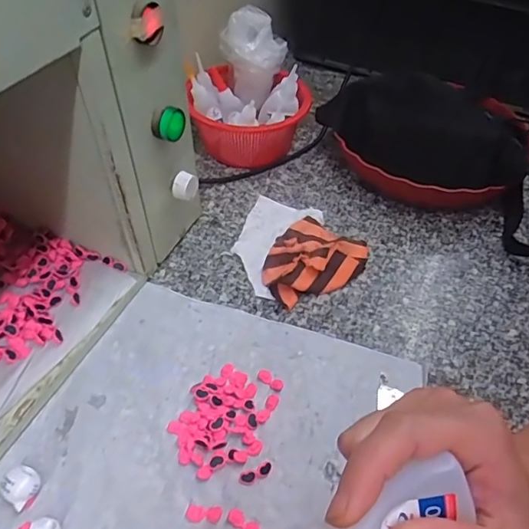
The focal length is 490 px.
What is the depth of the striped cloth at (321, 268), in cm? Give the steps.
Endpoints: (282, 305), (365, 242)
Physical span ≈ 10.5 cm
Apparent span = √((365 − 282)² + (305 − 242)²) = 104 px
Depth = focal length × physical span ÷ apparent span = 490 × 10.5 ÷ 104 = 49.5 cm
